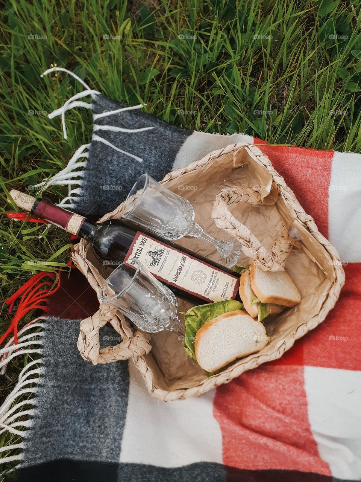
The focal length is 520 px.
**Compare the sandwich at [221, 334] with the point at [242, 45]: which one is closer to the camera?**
The sandwich at [221, 334]

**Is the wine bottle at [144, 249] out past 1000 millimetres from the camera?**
No

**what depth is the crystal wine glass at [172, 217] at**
688 millimetres

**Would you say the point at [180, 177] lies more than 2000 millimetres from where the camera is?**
No

